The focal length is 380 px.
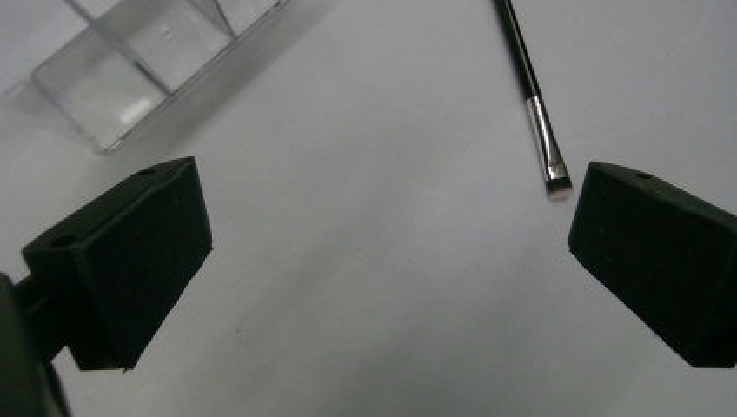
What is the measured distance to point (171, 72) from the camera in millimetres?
180

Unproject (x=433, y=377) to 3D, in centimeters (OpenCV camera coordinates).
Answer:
(2.8, 7.2, 16.1)

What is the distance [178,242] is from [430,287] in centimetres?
11.5

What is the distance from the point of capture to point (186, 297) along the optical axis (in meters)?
0.16

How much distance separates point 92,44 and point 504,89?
0.20m

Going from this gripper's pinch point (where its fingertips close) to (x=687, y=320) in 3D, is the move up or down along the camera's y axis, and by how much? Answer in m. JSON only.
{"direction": "down", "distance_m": 0.024}

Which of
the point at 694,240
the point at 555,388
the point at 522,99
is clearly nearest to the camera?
the point at 694,240

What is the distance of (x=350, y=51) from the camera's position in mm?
186

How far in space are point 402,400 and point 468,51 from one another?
16.6 centimetres

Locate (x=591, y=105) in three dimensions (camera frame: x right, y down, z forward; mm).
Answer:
(109, -51, 184)

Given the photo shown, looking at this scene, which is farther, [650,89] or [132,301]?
[650,89]

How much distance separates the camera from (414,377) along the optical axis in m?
0.16

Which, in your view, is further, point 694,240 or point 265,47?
point 265,47

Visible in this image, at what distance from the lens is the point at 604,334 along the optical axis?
0.542ft

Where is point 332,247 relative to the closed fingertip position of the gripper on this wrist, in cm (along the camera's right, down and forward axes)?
(-2.1, 2.2, 6.2)

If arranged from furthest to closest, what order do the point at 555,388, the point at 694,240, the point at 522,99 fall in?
the point at 522,99
the point at 555,388
the point at 694,240

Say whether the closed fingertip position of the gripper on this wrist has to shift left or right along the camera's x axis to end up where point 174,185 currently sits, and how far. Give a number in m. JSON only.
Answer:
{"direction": "left", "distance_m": 0.045}

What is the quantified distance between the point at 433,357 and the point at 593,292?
7.8 cm

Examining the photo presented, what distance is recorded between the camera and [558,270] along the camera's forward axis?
170 mm

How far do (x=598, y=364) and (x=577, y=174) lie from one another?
0.279 feet

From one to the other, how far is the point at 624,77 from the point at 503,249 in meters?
0.11

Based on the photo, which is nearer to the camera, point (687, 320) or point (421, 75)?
point (687, 320)

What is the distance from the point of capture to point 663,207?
2.69 inches

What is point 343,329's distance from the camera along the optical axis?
16.3cm

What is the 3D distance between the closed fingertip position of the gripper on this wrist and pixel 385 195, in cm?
6.7

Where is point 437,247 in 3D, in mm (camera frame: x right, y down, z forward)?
(31, 17, 171)

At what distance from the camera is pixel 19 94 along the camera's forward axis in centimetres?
17.9
